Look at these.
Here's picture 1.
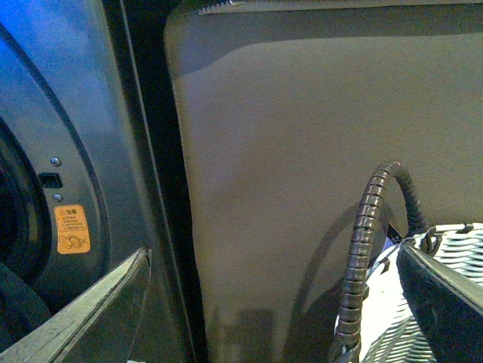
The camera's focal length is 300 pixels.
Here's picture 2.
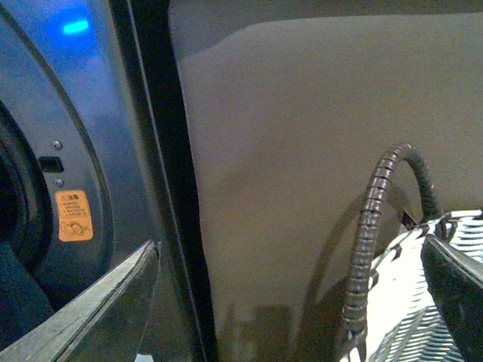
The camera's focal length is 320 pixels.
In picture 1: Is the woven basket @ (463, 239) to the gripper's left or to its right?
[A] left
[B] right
B
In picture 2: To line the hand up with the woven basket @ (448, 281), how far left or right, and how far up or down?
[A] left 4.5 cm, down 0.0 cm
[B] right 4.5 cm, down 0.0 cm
B
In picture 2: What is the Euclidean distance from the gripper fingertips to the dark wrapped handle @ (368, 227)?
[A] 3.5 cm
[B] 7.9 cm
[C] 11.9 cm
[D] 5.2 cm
B
